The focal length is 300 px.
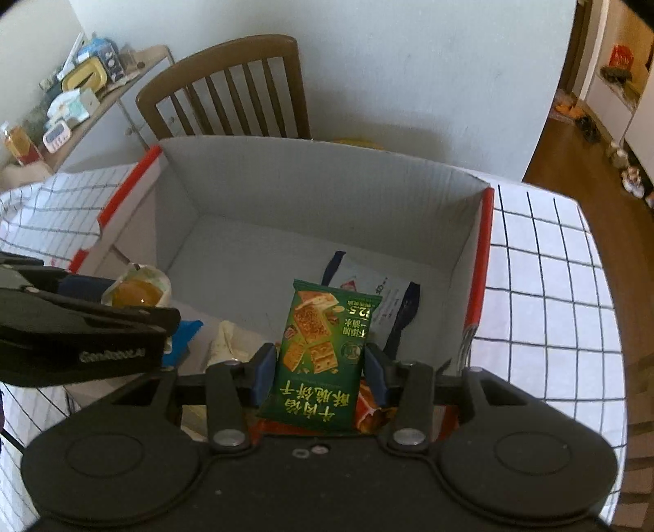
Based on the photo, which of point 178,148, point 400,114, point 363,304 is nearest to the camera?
point 363,304

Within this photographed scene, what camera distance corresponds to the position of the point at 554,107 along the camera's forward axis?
5.012 ft

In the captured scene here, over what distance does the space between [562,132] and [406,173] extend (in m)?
2.290

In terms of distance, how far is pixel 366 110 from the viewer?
914 mm

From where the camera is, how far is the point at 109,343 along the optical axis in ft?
0.313

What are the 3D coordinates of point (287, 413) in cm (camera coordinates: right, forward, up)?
(-1.5, 12.6, -6.0)

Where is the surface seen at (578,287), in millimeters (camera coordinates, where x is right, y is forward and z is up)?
(258, 223, -9)

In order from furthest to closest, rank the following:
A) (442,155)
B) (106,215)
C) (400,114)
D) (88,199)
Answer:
1. (442,155)
2. (400,114)
3. (88,199)
4. (106,215)

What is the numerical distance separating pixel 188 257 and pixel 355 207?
0.595 feet

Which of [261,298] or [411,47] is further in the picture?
[411,47]

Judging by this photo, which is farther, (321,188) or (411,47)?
(411,47)

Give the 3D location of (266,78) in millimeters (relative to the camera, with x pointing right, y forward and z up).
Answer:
(-154, 710, 560)

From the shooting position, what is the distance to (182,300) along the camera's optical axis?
275 mm

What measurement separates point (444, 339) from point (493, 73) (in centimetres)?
93.3

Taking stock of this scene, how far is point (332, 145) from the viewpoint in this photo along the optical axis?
0.615 feet

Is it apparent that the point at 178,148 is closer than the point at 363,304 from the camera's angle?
No

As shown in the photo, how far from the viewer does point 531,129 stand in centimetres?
78.6

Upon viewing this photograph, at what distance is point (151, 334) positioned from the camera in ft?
0.400

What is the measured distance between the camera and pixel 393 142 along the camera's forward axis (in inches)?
39.89

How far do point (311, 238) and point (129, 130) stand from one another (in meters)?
0.785

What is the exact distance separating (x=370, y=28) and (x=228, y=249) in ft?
2.621

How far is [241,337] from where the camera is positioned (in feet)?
0.819

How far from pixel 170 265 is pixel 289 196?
0.497ft
